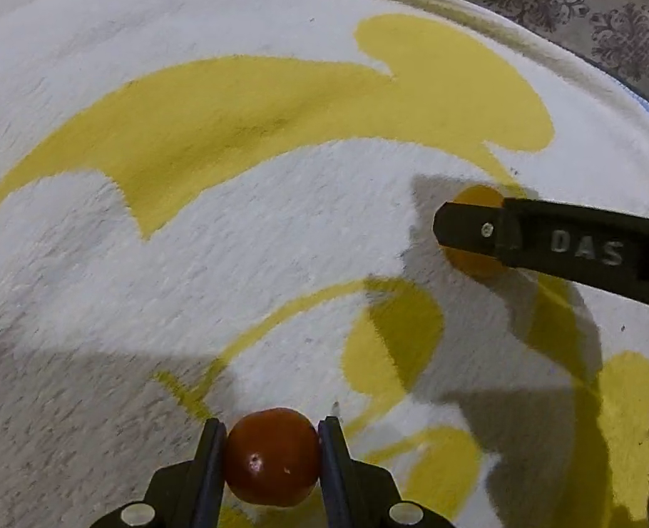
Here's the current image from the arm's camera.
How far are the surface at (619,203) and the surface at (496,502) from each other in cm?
23.0

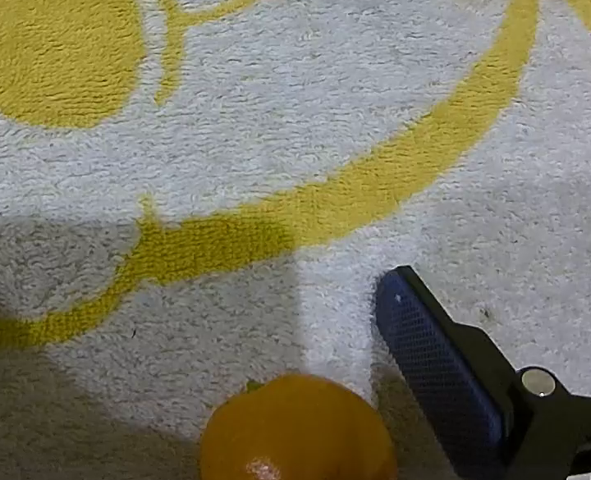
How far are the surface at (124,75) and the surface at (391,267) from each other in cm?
7.7

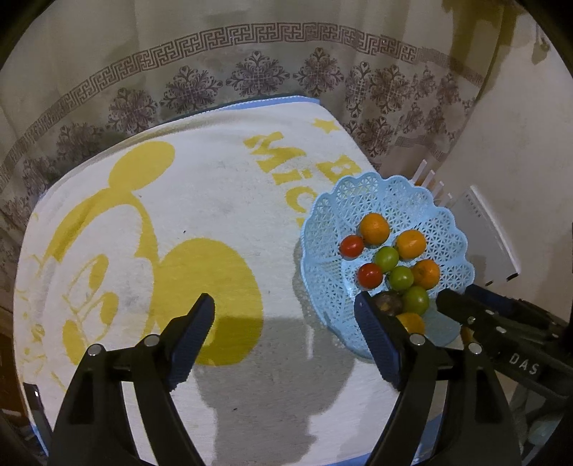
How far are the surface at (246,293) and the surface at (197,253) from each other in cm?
8.0

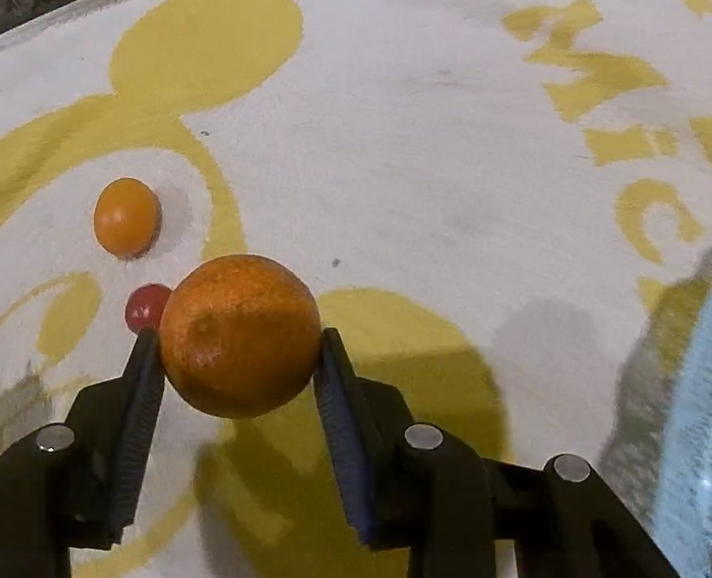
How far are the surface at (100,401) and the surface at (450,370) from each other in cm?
15.8

